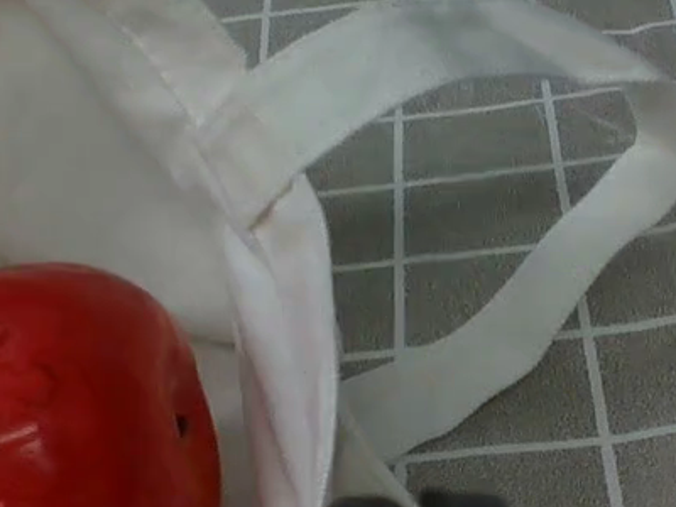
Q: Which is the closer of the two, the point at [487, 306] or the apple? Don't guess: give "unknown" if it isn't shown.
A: The apple.
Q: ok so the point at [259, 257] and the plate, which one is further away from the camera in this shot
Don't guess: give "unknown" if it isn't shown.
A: unknown
